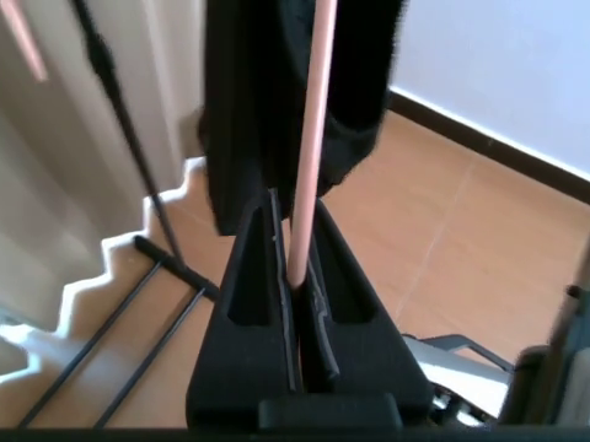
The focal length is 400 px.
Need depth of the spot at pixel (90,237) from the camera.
Roughly 105.1 centimeters from the viewpoint.
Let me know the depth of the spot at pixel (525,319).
It's about 126.1 centimeters away.
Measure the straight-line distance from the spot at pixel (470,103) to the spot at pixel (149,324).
My estimate is 128.8 centimeters.
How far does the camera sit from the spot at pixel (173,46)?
97.1 centimeters from the camera.
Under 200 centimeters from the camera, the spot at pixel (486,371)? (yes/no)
yes
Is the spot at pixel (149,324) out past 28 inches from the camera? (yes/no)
yes
